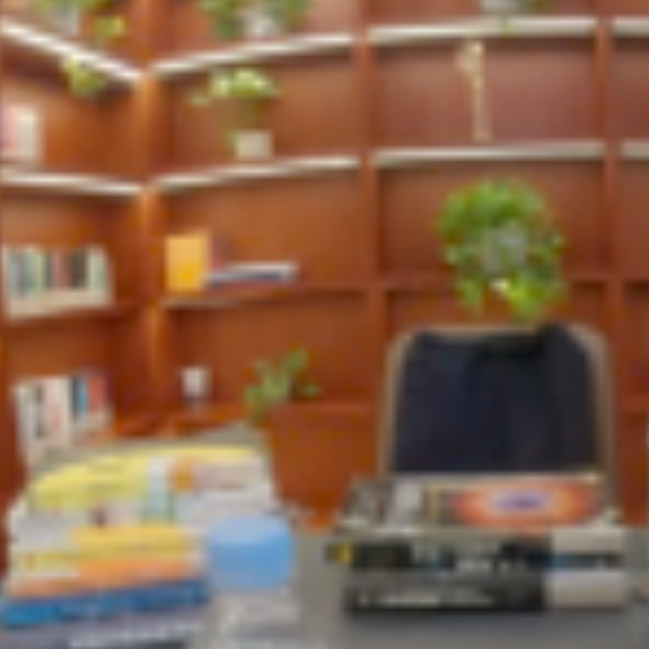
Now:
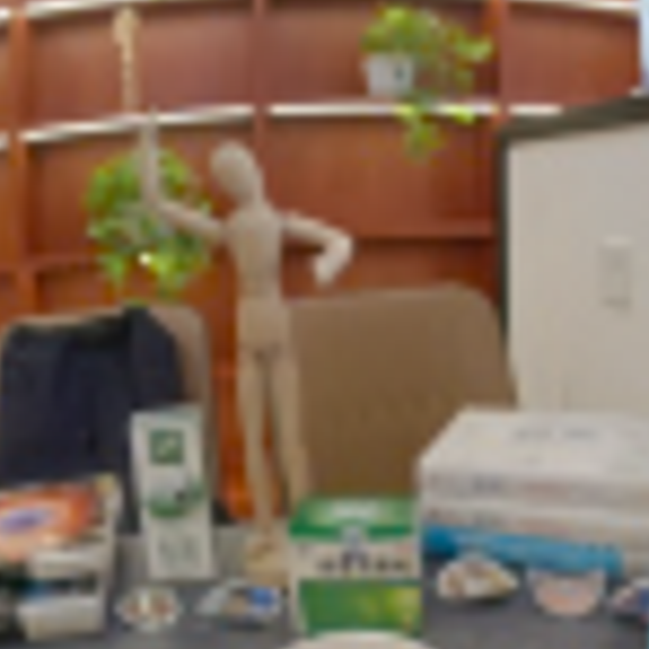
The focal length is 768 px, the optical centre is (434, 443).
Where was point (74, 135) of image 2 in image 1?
[424, 161]
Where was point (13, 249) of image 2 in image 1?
[364, 267]
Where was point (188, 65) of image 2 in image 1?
[535, 99]
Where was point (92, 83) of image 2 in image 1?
[438, 111]
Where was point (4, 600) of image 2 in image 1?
[525, 570]
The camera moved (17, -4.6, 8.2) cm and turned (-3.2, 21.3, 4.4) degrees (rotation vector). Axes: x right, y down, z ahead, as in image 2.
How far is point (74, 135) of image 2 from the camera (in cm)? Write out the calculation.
Same point in image 1: (424, 161)
Lens distortion: too large to triangulate
Depth: about 216.0 cm
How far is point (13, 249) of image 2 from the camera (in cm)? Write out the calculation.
Same point in image 1: (364, 267)
Lens distortion: too large to triangulate
Depth: about 227.2 cm
